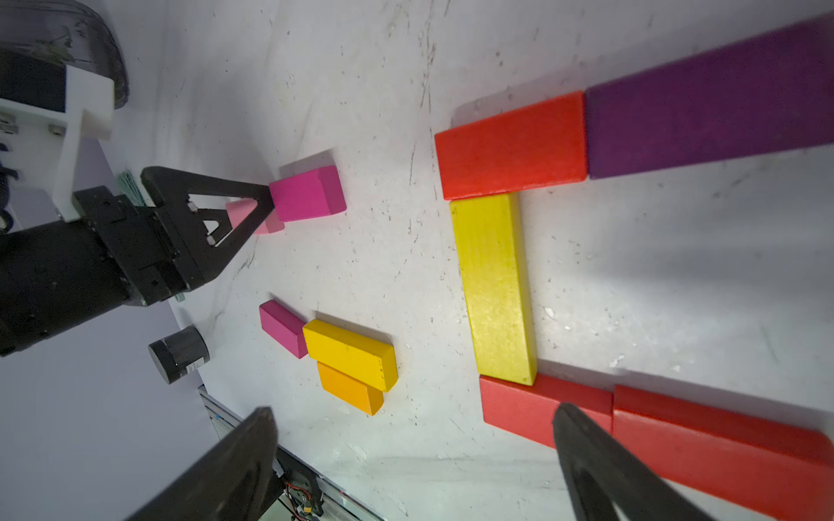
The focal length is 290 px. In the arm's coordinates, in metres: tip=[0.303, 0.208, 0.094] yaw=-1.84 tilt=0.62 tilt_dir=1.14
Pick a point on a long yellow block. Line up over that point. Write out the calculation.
Long yellow block: at (494, 288)
Spot straight below the gripper: (490, 321)
Offset right in the picture: about 0.000 m
Offset up in the picture: about 0.018 m
Picture right, in the arm's axes = (cos(yaw), sin(yaw)) = (cos(-1.84), sin(-1.84)) = (-0.266, -0.964)
Picture up, in the arm's axes = (-sin(yaw), cos(yaw)) = (0.964, -0.266)
Move = offset right * picture right + offset up * picture up = 0.000 * (-0.266, -0.964) + 0.018 * (0.964, -0.266) = (0.017, -0.005) m
Goal = tip + move = (0.303, 0.208) + (0.017, -0.005) = (0.320, 0.203) m
Distance to move = sqrt(0.017^2 + (-0.005)^2) = 0.018 m
Already lined up (within 0.02 m)? 0.018 < 0.02, so yes
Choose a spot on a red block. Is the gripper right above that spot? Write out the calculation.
Red block: at (513, 144)
Spot straight below the gripper: (490, 321)
Offset right in the picture: about 0.002 m
Offset up in the picture: about 0.077 m
Picture right, in the arm's axes = (cos(yaw), sin(yaw)) = (cos(-1.84), sin(-1.84)) = (-0.266, -0.964)
Picture up, in the arm's axes = (-sin(yaw), cos(yaw)) = (0.964, -0.266)
Move = offset right * picture right + offset up * picture up = 0.002 * (-0.266, -0.964) + 0.077 * (0.964, -0.266) = (0.074, -0.022) m
Goal = tip + move = (0.303, 0.208) + (0.074, -0.022) = (0.377, 0.186) m
Distance to move = sqrt(0.074^2 + (-0.022)^2) = 0.077 m
Lined up (within 0.02 m)? 0.077 >= 0.02, so no
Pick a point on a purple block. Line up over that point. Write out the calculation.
Purple block: at (707, 98)
Spot straight below the gripper: (490, 321)
Offset right in the picture: about 0.056 m
Offset up in the picture: about 0.090 m
Picture right, in the arm's axes = (cos(yaw), sin(yaw)) = (cos(-1.84), sin(-1.84)) = (-0.266, -0.964)
Picture up, in the arm's axes = (-sin(yaw), cos(yaw)) = (0.964, -0.266)
Move = offset right * picture right + offset up * picture up = 0.056 * (-0.266, -0.964) + 0.090 * (0.964, -0.266) = (0.072, -0.078) m
Goal = tip + move = (0.303, 0.208) + (0.072, -0.078) = (0.375, 0.130) m
Distance to move = sqrt(0.072^2 + (-0.078)^2) = 0.106 m
Already lined up (within 0.02 m)? 0.106 >= 0.02, so no
